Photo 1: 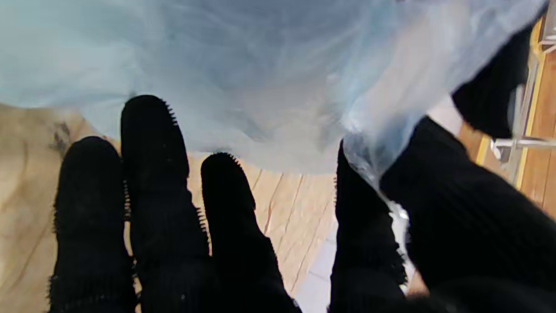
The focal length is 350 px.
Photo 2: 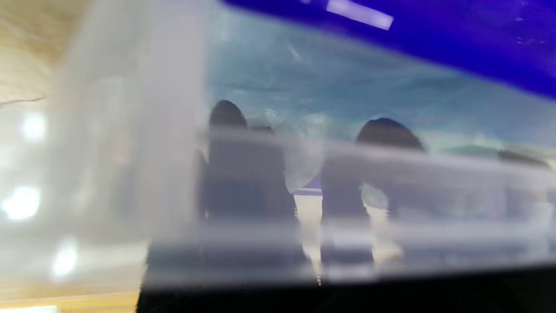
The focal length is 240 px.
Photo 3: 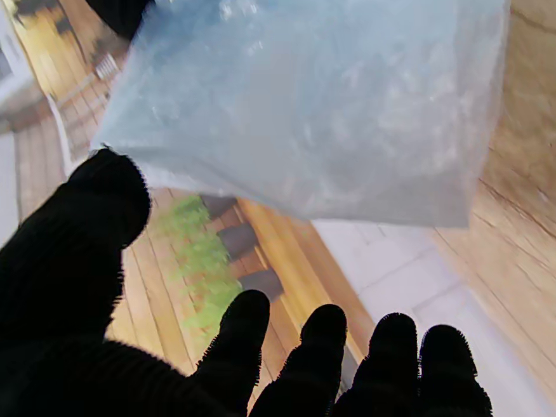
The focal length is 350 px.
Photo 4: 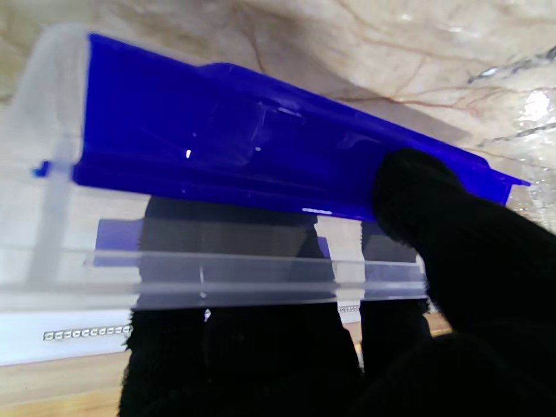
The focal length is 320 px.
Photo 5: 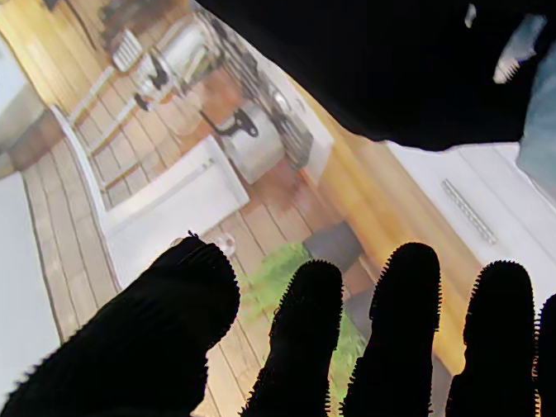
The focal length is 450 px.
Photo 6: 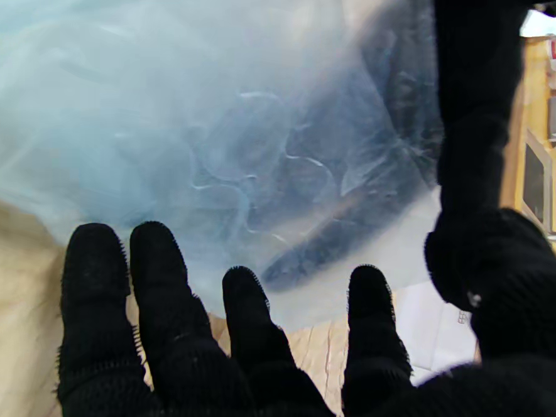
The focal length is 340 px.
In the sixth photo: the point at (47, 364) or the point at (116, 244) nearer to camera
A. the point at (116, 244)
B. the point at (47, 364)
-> A
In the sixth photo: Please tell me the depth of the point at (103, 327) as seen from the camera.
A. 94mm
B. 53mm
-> A
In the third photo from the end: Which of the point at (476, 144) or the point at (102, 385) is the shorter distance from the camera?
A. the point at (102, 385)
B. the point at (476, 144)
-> B
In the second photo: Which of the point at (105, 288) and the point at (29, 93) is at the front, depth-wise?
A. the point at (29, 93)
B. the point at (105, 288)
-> A
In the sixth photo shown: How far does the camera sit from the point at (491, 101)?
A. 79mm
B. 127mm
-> B
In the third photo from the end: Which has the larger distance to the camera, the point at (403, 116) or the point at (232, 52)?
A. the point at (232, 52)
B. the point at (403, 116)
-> B
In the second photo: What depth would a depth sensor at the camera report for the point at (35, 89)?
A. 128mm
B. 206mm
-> A
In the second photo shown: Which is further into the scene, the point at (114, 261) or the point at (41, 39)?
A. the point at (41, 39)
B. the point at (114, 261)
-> B
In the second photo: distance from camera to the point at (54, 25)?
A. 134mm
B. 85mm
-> B
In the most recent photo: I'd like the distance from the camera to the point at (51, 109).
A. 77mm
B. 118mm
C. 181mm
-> B
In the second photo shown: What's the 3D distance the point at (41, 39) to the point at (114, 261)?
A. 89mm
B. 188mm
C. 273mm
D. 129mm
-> C
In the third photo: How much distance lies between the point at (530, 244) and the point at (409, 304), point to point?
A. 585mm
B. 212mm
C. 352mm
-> B
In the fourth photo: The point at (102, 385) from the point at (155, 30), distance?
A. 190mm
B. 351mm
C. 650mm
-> B
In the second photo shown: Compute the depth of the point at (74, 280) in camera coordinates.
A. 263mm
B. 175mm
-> A
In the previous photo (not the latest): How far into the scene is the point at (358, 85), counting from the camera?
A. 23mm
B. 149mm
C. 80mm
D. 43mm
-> B
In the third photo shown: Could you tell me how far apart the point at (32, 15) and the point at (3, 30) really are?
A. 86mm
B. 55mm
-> A
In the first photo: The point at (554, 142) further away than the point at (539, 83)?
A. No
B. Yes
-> A
